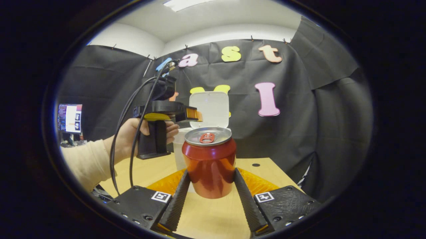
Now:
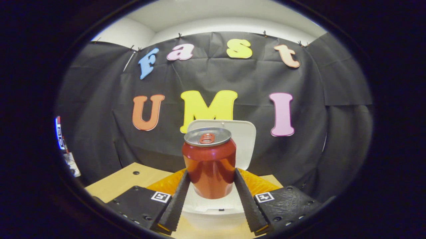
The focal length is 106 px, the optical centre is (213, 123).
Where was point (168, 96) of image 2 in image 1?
[181, 93]
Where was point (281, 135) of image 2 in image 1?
[268, 115]
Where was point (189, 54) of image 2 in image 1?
[195, 62]
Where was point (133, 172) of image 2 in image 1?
hidden
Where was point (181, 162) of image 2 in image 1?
hidden
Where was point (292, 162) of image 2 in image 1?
[286, 143]
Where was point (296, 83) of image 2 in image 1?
[279, 74]
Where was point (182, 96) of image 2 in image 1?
[191, 91]
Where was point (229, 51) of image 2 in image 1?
[223, 57]
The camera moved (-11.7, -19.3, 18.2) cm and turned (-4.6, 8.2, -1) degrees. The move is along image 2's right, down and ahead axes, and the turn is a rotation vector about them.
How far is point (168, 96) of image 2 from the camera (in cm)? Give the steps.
In image 1: (181, 93)
Lens distortion: too large to triangulate
Depth ≈ 65.6 cm
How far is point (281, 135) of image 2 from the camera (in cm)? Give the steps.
In image 1: (268, 115)
Lens distortion: too large to triangulate
Depth ≈ 54.6 cm
